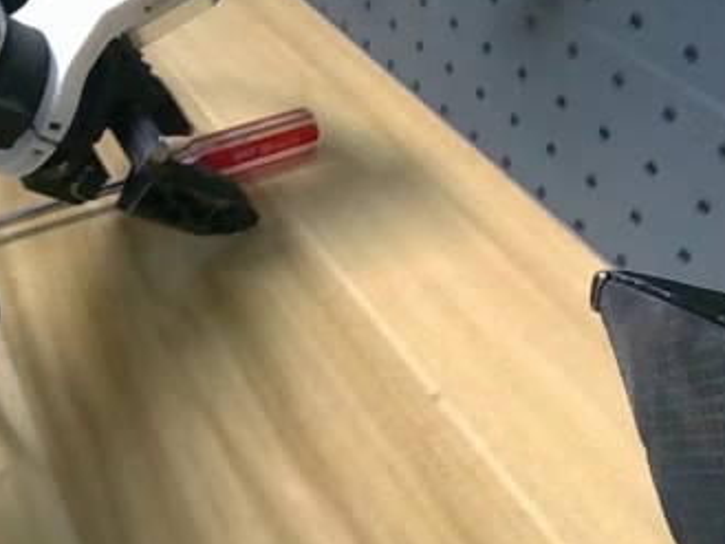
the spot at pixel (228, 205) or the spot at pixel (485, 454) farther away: The spot at pixel (228, 205).
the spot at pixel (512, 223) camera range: 40.7 cm.
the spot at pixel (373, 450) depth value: 32.3 cm.
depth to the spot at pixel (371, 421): 33.2 cm.
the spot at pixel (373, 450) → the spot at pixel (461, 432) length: 3.3 cm.
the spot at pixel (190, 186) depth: 36.7 cm.
